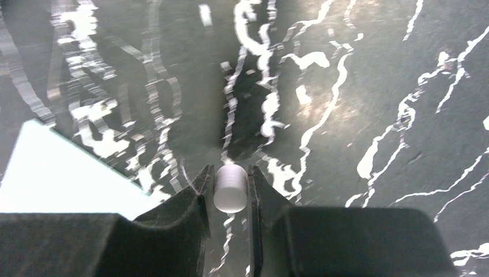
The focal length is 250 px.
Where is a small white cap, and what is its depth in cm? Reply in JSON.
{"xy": [229, 187], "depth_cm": 13.4}
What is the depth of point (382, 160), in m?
0.161
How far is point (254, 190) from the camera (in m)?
0.101
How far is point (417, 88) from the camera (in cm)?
13.7
